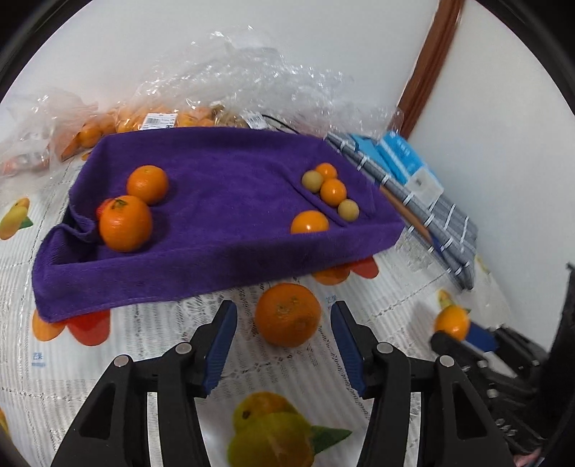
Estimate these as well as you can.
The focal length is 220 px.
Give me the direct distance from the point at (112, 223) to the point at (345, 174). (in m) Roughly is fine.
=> 0.28 metres
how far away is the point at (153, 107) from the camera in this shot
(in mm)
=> 256 millimetres
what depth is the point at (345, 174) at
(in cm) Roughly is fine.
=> 29 centimetres
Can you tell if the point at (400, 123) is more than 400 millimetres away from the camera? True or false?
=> true
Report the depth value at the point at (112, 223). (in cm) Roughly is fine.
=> 12 centimetres
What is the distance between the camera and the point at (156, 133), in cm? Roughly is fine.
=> 21 centimetres
